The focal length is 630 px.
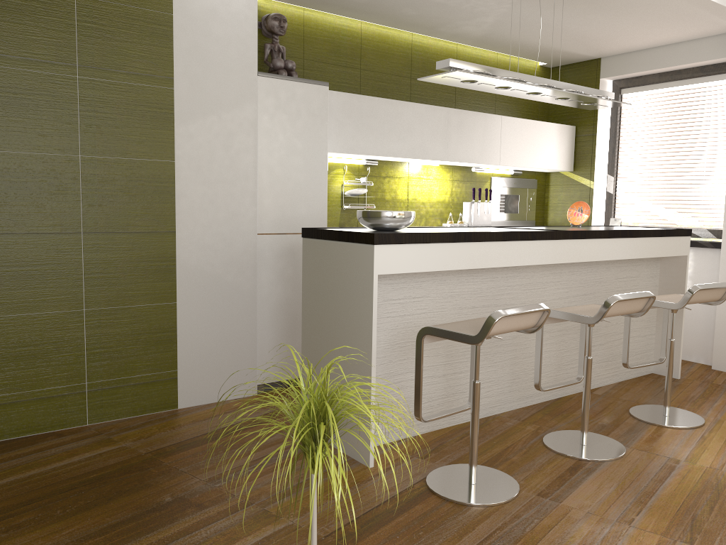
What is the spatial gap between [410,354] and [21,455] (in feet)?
6.63

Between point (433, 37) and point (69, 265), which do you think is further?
point (433, 37)

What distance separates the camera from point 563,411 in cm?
394

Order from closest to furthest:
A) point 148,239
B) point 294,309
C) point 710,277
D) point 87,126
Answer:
point 87,126 → point 148,239 → point 294,309 → point 710,277

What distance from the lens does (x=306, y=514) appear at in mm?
2578

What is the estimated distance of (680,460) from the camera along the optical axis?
10.5 ft

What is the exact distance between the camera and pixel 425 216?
5511mm

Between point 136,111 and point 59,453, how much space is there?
1869mm

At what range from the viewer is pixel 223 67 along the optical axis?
3.81m

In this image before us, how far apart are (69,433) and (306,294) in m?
1.49

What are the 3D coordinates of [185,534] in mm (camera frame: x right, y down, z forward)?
(-678, 1000, 2401)

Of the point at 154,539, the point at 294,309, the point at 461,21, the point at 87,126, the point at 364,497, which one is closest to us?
the point at 154,539

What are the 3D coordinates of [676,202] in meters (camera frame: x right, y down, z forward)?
(2.77, -0.62, 5.56)

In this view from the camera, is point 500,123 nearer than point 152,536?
No

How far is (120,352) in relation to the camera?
361cm

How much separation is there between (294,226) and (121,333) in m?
1.29

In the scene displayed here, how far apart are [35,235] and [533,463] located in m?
2.82

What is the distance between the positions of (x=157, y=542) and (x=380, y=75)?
3879mm

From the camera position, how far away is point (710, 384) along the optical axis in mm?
4634

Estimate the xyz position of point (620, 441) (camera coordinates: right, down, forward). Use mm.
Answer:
(1419, 927, 3461)

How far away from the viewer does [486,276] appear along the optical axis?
3694 millimetres

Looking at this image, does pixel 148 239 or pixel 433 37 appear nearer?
pixel 148 239

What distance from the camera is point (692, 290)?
11.5ft
